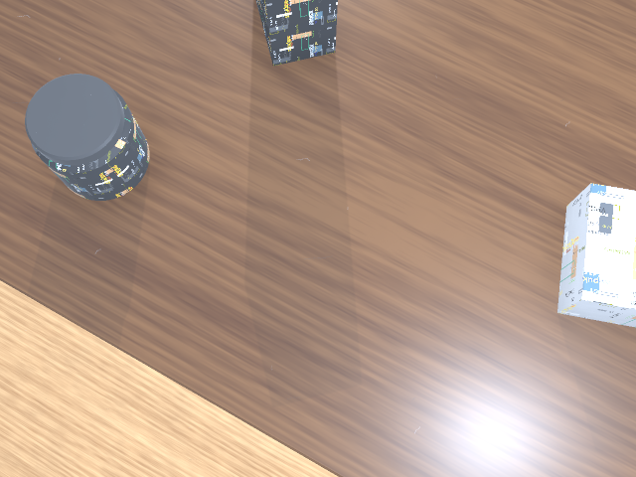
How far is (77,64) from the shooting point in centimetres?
68.8

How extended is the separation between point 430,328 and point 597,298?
5.57 inches

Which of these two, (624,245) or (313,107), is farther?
(313,107)

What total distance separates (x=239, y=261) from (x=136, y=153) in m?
0.134

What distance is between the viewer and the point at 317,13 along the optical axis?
62.1 cm

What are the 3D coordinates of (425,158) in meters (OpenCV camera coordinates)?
(0.104, -0.077, 0.659)

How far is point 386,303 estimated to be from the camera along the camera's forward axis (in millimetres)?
618

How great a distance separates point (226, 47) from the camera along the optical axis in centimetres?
69.4

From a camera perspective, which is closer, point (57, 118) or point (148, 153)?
point (57, 118)

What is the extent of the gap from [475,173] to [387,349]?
0.622ft

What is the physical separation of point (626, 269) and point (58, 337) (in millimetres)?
1252

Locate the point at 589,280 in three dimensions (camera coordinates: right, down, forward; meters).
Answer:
(0.223, 0.035, 0.562)

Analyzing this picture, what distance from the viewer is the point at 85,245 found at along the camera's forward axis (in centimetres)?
63.4

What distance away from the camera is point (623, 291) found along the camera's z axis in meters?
0.560

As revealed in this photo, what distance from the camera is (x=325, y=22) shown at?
638 millimetres

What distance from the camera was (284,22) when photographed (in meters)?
0.622

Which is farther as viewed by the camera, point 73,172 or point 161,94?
point 161,94
